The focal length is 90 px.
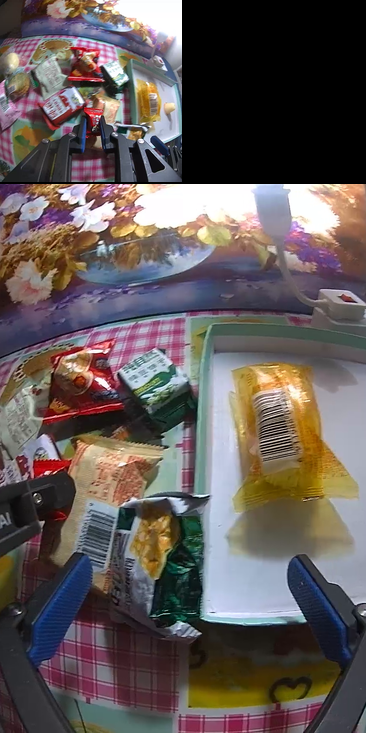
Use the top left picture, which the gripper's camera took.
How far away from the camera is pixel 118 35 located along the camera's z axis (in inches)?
9.23

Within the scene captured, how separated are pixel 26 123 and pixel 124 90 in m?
0.233

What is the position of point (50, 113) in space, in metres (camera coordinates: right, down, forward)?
(-0.065, 0.036, 0.123)

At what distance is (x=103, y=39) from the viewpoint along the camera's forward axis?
25.4 cm

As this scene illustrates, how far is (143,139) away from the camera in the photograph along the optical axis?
6.2 centimetres

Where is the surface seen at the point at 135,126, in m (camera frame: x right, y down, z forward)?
(0.073, 0.058, 0.119)

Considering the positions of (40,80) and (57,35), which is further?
(57,35)

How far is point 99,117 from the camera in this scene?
11.1cm

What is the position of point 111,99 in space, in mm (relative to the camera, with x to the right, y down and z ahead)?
(40, 15, 161)

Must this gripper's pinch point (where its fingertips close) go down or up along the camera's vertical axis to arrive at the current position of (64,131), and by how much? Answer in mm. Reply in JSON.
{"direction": "down", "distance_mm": 32}

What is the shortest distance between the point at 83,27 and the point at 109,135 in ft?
0.942

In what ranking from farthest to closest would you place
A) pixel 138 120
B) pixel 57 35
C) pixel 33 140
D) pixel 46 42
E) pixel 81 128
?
1. pixel 57 35
2. pixel 46 42
3. pixel 138 120
4. pixel 33 140
5. pixel 81 128

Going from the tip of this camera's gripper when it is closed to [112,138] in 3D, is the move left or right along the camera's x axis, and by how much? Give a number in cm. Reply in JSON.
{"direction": "right", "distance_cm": 1.9}

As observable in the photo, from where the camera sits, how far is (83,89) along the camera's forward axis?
0.178 metres

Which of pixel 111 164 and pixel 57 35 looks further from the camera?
pixel 57 35

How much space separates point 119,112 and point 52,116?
0.136m

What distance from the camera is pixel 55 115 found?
124mm

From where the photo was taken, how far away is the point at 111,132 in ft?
0.258

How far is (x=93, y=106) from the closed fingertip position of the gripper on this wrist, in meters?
0.024

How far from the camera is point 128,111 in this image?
180mm

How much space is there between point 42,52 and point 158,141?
34.7 centimetres

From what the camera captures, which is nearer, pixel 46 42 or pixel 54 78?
pixel 54 78

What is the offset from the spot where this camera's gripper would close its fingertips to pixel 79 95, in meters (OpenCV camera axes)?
(-0.021, -0.036, 0.020)

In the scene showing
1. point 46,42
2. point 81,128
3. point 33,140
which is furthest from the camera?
point 46,42

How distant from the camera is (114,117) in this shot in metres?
0.140

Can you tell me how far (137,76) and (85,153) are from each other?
0.239 metres

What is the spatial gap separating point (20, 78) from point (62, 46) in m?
0.144
